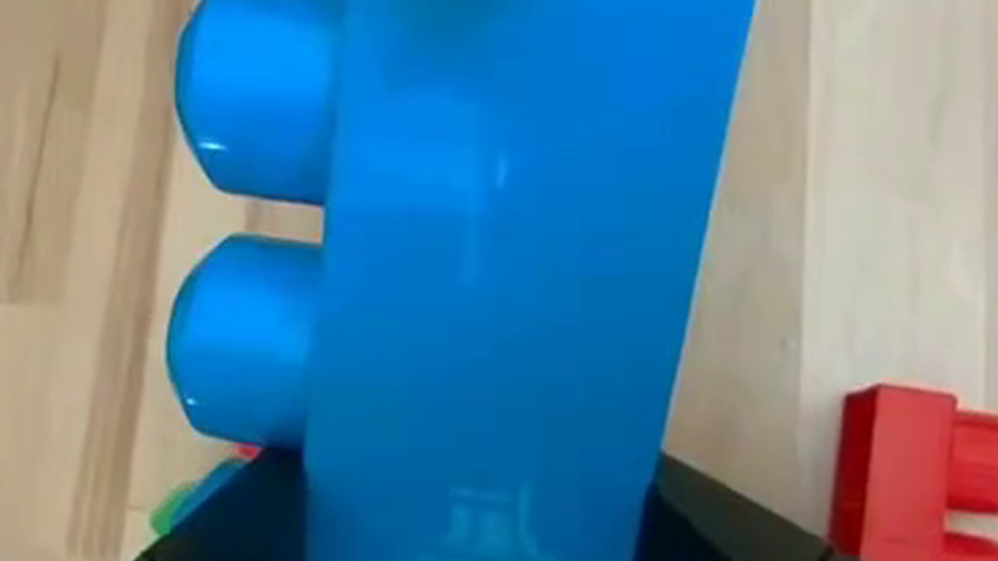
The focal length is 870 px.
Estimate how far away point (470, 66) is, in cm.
8.2
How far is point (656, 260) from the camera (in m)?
0.085
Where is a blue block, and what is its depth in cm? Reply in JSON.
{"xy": [476, 95], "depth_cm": 8.3}
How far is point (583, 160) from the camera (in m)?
0.083
